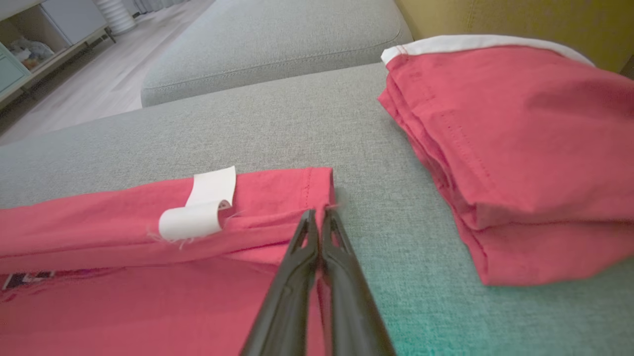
Prompt: I want to know how far the point at (562,120) is from the camera.
Response: It's about 4.5 inches away.

Prompt: Judging by depth only, is the curled white tag at (198,213) nearer to the viewer than the yellow backrest at (520,20)? Yes or no?
Response: yes

Prompt: Camera-to-point at (174,154) range?
Response: Around 8.1 inches.

Prompt: Which one is more distant from the lens: the point at (538,168) or the point at (510,84)?
Response: Farther: the point at (510,84)

Prompt: Find the distance between the point at (97,91) and the point at (77,201).
Response: It comes to 77.9 inches.

Prompt: Depth of the point at (97,91) minus depth of the point at (247,14)?
Response: The point at (97,91) is 39.4 inches farther back.

